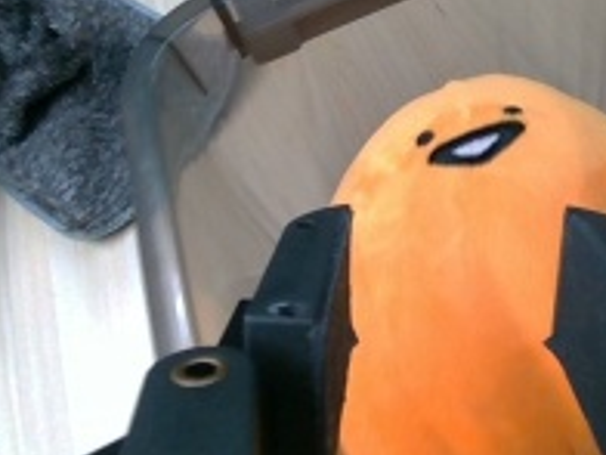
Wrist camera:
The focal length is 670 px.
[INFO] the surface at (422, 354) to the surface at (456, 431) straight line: 20 millimeters
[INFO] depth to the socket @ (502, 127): no socket in view
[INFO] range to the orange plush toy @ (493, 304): 157 millimeters
